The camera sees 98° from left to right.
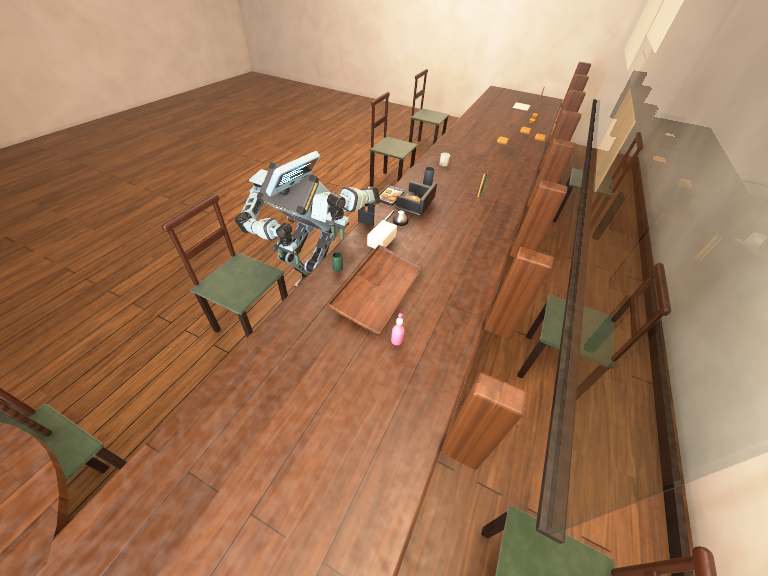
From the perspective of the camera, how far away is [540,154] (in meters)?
3.211

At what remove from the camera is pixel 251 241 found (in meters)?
3.245

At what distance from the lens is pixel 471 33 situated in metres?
5.098

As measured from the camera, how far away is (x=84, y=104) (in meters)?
4.822

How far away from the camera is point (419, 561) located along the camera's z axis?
163.5 cm

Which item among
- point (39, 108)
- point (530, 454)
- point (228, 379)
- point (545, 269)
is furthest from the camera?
point (39, 108)

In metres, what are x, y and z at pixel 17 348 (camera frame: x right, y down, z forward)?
(-2.531, 0.418, 2.307)

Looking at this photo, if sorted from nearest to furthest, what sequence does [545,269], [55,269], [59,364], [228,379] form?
1. [545,269]
2. [228,379]
3. [59,364]
4. [55,269]

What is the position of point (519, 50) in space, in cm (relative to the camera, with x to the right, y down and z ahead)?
(201.7, -353.6, 497.4)

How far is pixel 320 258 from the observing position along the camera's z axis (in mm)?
2463

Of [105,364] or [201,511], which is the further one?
[105,364]

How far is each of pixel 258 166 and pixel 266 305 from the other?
7.932 feet

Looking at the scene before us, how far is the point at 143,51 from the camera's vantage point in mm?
5248

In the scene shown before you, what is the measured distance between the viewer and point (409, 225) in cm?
227.9

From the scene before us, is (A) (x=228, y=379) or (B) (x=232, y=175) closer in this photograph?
(A) (x=228, y=379)

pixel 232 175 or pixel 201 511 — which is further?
pixel 232 175

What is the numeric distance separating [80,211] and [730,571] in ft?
17.895

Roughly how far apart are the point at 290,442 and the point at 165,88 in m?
6.896

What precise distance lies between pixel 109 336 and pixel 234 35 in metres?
6.761

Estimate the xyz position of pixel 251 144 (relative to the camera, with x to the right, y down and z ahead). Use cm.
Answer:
(-187.0, -202.5, 471.6)

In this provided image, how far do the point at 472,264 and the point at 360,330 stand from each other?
84.0cm

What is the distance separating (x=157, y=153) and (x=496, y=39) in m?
5.090

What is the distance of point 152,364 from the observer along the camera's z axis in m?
2.282
